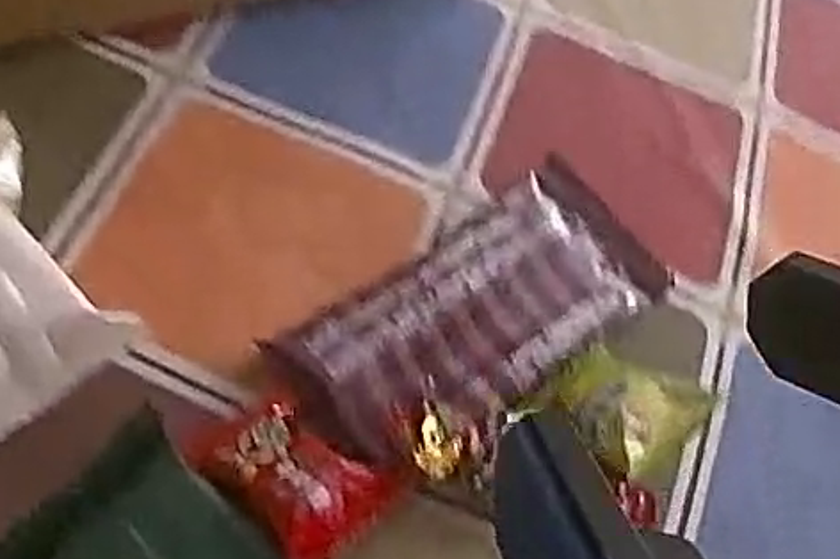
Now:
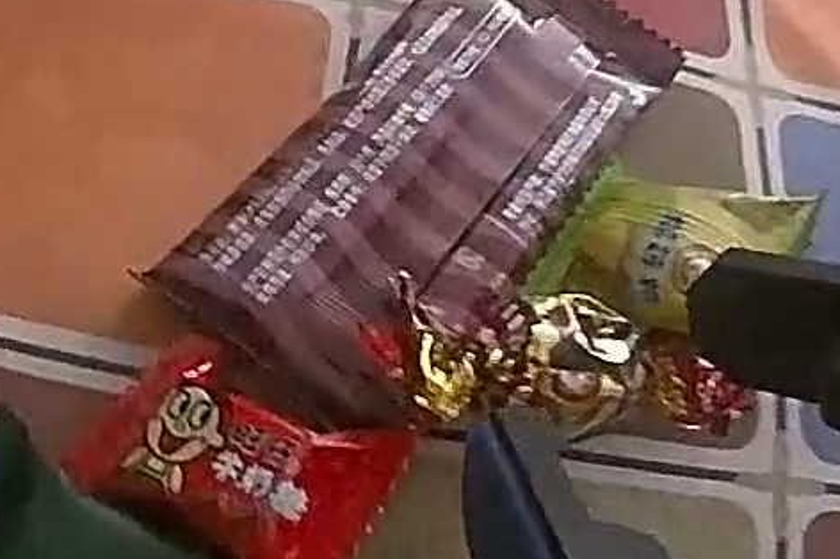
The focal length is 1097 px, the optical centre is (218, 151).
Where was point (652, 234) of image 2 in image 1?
[604, 395]
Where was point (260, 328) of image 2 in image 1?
[329, 394]
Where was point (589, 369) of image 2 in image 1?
hidden
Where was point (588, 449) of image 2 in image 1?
hidden
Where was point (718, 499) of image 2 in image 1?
out of view
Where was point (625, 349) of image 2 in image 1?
hidden
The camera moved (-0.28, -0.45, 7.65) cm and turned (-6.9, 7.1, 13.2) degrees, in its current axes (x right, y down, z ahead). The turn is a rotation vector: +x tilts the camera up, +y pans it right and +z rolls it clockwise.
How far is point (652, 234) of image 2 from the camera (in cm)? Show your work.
Match in image 1: (604, 395)
Lens distortion: too large to triangulate
Estimated depth ≈ 15.0 cm
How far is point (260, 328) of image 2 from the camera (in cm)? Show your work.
Match in image 1: (329, 394)
Lens distortion: small
With the camera's turn undone = (329, 394) rotated by (6.9, -7.1, -13.2) degrees = (229, 243)
Shift in y = 243 - 328 = -85 px
Pixels from centre = 243 - 151 = 92 px
Depth = (focal length × move down - pixels from centre × move ahead) / shift = (1097 × (-0.45) - 92 × 7.65) / (-85) = (-493.65 - 703.8) / (-85) = -1197.45 / (-85) = 14.1 cm
